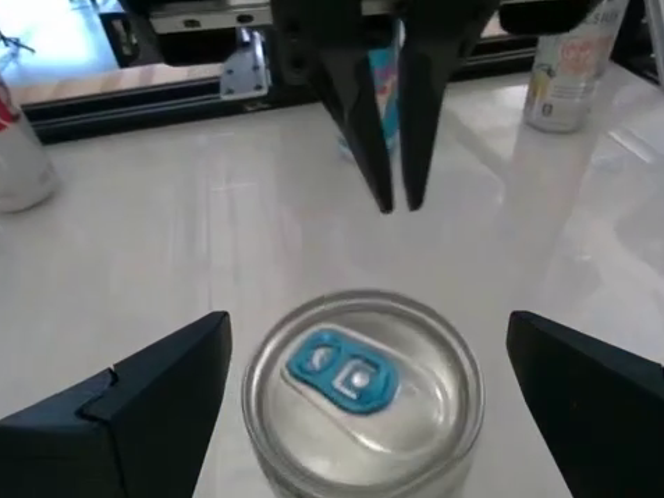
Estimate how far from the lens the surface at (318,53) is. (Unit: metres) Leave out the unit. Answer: 0.159
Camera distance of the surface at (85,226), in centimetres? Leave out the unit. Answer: 37.5
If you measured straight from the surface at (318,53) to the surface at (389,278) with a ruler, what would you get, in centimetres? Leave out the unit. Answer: 17.9
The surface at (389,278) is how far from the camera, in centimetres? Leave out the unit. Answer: 30.7
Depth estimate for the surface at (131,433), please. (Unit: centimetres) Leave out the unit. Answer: 6.3
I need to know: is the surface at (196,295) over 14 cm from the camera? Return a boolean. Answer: true
